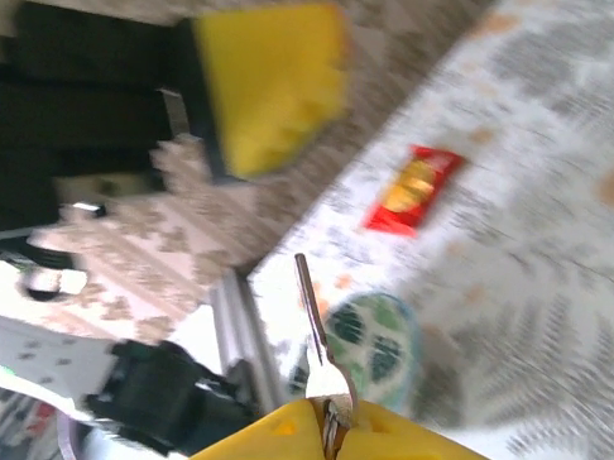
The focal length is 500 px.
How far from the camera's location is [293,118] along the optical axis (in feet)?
0.488

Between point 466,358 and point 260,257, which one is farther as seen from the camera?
point 260,257

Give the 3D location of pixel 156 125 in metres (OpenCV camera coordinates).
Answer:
(-0.053, -0.036, 0.175)

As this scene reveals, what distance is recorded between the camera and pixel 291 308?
0.566 m

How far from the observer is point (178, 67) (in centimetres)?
17.7

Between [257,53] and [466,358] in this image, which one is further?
[466,358]

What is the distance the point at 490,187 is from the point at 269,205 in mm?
378

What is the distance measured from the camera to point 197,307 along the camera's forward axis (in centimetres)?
77.6

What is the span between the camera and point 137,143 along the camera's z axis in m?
0.169

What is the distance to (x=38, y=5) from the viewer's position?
0.492 ft

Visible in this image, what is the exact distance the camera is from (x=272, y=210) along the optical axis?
749 mm

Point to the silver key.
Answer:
[311,306]

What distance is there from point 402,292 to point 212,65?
0.319 meters

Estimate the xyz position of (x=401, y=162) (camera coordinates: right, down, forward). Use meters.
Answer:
(0.110, -0.079, 0.575)

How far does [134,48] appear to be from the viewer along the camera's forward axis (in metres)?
0.170

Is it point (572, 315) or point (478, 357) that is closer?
point (572, 315)

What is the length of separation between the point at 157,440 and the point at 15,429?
92.3 cm

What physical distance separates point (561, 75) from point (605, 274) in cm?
23.1
